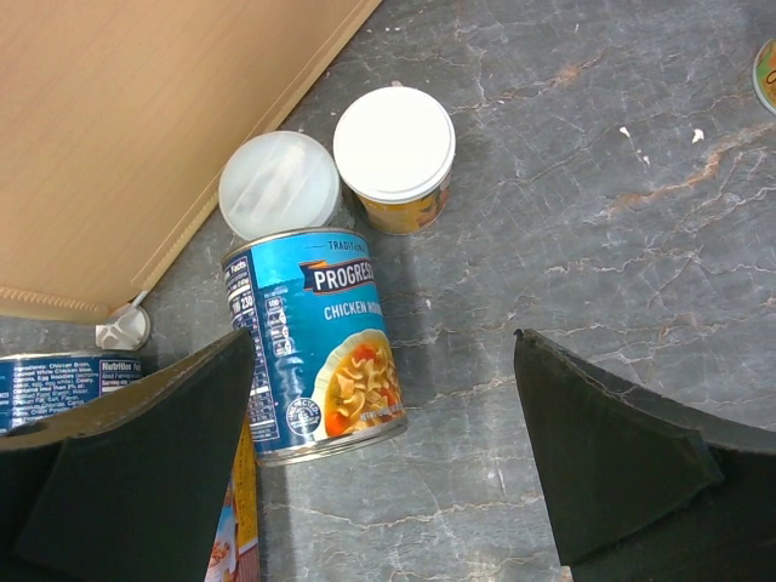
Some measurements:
Is the blue soup can @ (300, 285) left or right of the robot hand? Left.
How far should the end effector advance along its axis to be level with the blue soup can @ (300, 285)? 6.9 cm.
how much further does the gripper need to advance to be level with the white-lidded can @ (394, 136) 14.3 cm.
Sideways adjustment for the white-lidded can @ (394, 136)? Right by 0.6 cm.
